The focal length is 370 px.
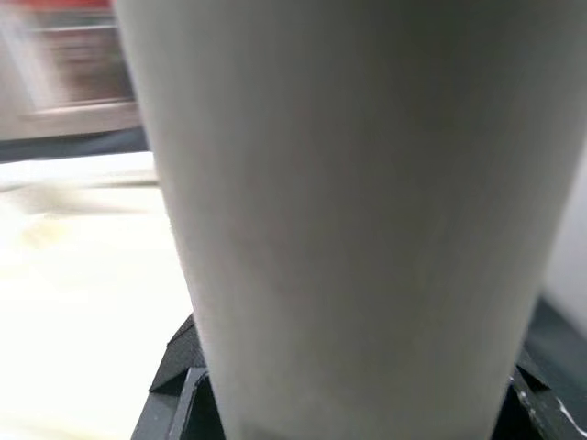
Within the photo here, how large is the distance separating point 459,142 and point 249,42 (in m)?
0.02

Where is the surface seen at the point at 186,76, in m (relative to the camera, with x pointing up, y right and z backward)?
(0.015, -0.012, -0.040)

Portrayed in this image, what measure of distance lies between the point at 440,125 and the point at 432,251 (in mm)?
15

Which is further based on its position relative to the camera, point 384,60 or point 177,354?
point 177,354

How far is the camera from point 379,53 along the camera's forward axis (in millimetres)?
35

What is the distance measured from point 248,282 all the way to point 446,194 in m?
0.03

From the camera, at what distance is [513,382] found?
0.06m

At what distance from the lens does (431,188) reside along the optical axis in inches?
1.57

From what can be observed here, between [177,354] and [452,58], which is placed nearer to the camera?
[452,58]

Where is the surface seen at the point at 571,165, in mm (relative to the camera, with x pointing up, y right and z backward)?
(6, 33, -44)

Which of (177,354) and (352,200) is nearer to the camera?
(352,200)

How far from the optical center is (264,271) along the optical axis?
0.153 ft

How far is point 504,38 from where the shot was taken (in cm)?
3.4

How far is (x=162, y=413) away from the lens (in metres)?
0.06

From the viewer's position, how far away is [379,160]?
39 millimetres

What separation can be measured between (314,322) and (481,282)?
0.87 inches

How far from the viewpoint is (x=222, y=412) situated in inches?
2.55

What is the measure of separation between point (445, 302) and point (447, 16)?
1.29 inches

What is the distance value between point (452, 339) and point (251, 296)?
28 mm

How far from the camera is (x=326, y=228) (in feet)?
0.14

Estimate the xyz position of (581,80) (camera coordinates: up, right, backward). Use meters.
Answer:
(0.014, 0.030, -0.038)
